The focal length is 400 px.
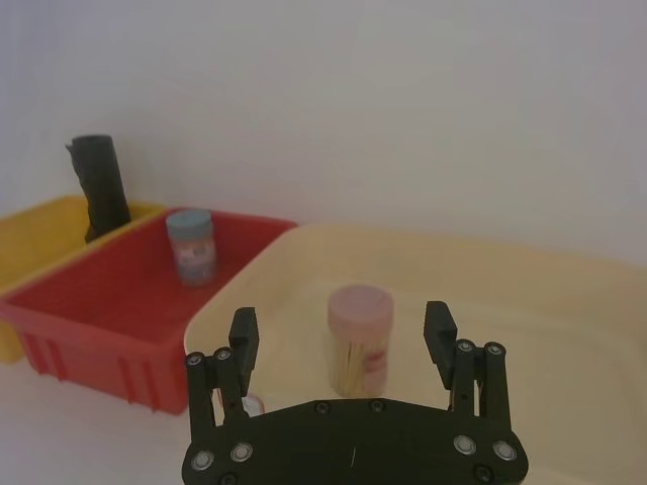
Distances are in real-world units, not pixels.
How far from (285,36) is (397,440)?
393 mm

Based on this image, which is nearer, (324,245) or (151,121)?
(324,245)

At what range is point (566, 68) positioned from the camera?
0.335 metres

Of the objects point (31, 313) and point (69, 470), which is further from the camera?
point (31, 313)

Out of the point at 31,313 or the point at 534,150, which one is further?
the point at 534,150

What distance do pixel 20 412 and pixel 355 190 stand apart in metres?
0.357

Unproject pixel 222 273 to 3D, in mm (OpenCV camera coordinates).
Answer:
(-125, 38, 485)

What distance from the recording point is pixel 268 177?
1.535 ft

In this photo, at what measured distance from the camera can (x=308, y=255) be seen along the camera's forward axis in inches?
17.63

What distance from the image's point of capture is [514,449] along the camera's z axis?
102 millimetres

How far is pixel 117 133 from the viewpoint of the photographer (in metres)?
0.508

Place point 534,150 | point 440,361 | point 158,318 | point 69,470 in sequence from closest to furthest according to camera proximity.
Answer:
point 440,361
point 69,470
point 534,150
point 158,318

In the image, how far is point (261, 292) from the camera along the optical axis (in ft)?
1.247

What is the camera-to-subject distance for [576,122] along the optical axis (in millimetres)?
349

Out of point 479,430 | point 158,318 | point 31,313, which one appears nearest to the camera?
point 479,430

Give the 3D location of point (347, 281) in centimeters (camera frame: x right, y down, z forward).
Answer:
(2.5, 4.5, 45.6)

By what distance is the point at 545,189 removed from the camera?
0.380m

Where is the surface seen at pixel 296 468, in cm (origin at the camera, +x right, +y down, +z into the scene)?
(-0.7, 5.6, 9.8)

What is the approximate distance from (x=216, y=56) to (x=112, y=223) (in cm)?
23.4

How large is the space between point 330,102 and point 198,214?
19.1 cm

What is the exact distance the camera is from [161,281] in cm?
46.9

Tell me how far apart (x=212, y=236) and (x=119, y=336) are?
193 mm

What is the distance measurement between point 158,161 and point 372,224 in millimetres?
286
